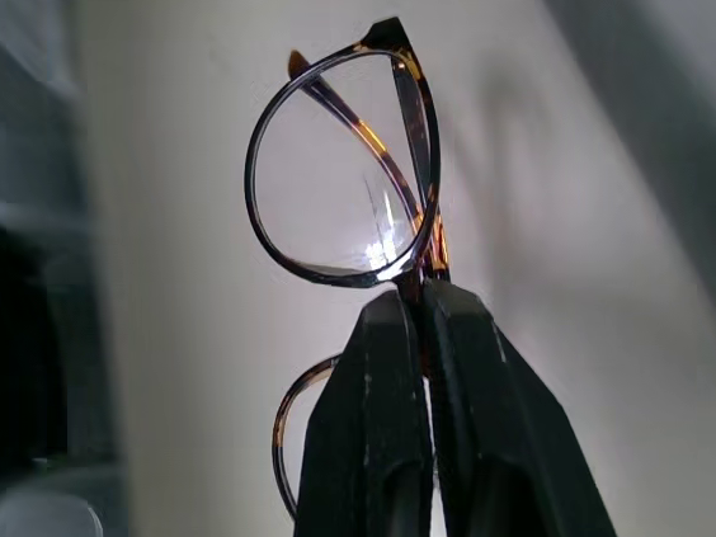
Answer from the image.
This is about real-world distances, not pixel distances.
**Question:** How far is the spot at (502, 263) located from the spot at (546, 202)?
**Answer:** 2.4 centimetres

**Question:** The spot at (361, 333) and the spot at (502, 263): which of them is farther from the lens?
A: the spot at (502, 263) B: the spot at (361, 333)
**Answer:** A: the spot at (502, 263)

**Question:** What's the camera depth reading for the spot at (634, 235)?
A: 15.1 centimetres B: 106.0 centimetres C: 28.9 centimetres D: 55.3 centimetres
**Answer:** A: 15.1 centimetres

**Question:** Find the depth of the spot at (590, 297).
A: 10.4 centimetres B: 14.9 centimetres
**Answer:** B: 14.9 centimetres

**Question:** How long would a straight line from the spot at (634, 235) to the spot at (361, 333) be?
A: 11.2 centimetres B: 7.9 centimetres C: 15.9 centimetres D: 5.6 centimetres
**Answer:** A: 11.2 centimetres

